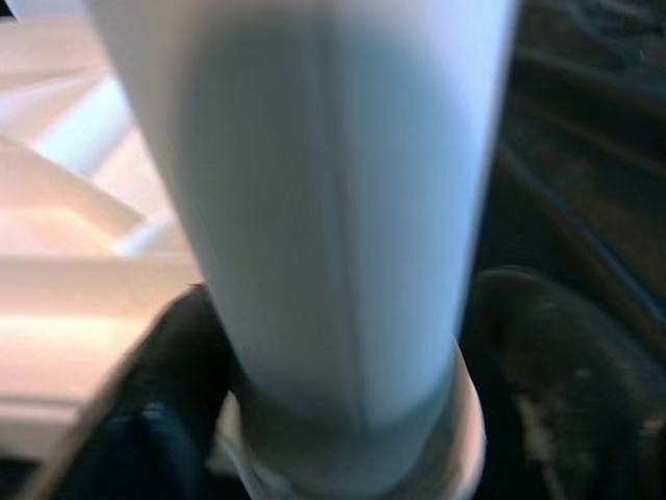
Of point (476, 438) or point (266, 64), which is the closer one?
point (266, 64)

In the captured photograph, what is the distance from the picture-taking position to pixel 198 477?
0.209 ft

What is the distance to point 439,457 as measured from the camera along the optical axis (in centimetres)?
6.9

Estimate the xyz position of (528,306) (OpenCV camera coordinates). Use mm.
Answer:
(34, 11, 75)

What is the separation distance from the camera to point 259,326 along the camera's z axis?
0.061 meters

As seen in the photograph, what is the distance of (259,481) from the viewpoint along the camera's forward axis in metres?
0.072

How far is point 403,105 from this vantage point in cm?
6.6

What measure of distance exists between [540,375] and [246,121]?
5.9 cm

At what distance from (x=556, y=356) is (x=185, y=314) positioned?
62 mm

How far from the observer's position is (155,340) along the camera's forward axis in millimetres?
69

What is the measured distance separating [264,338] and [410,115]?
0.141ft

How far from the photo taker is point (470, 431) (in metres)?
0.073

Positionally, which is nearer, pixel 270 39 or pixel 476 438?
pixel 270 39

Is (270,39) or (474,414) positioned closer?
(270,39)

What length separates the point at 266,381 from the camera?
6.6 cm

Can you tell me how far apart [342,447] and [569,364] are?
0.123ft

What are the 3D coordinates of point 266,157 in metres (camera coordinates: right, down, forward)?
(-0.009, -0.011, 0.055)

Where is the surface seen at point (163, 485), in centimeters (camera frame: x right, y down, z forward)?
(-2.5, 3.5, 6.1)

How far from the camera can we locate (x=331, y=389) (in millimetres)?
61

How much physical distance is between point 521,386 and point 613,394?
0.013 meters
